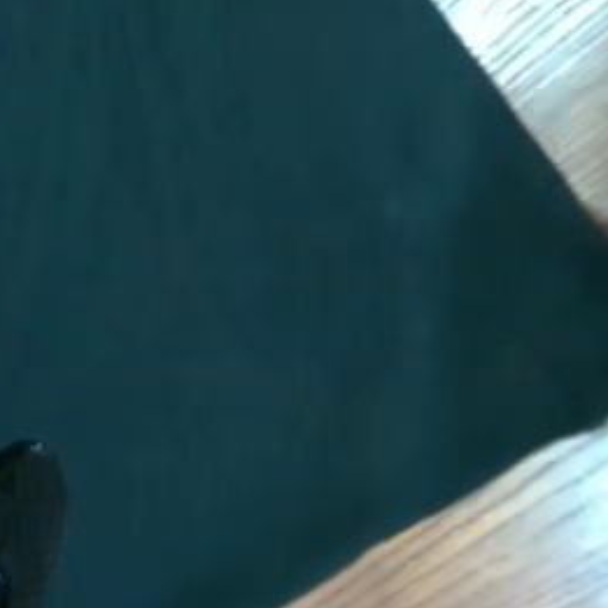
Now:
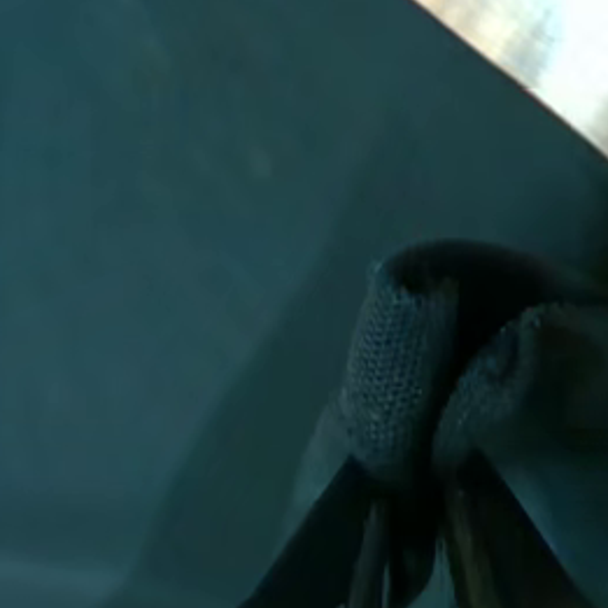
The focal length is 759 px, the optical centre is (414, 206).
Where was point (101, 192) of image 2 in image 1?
[104, 8]
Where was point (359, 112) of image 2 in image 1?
[337, 2]
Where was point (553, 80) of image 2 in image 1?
[465, 14]
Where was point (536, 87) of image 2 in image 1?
[455, 16]
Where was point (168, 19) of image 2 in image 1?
out of view
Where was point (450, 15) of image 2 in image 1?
out of view
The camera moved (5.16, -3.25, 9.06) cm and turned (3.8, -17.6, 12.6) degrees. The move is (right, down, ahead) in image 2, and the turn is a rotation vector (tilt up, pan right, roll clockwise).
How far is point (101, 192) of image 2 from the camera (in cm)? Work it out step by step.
Same point in image 1: (104, 8)
Lens distortion: small
Corrected for the turn = (104, 8) rotated by (-3.8, 17.6, -12.6) degrees = (327, 115)
Shift in x = 327 - 101 = 226 px
Pixels from centre = 327 - 414 = -87 px
Depth = (focal length × move right - pixels from centre × move ahead) / shift = (759 × 5.16 - (-87) × 9.06) / 226 = (3916.44 - (-788.22)) / 226 = 4704.66 / 226 = 20.8 cm
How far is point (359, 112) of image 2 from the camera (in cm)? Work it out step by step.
Same point in image 1: (337, 2)
Lens distortion: small
Corrected for the turn = (337, 2) rotated by (-3.8, 17.6, -12.6) degrees = (533, 50)
Shift in x = 533 - 359 = 174 px
Pixels from centre = 533 - 414 = 119 px
Depth = (focal length × move right - pixels from centre × move ahead) / shift = (759 × 5.16 - 119 × 9.06) / 174 = (3916.44 - 1078.14) / 174 = 2838.3 / 174 = 16.3 cm
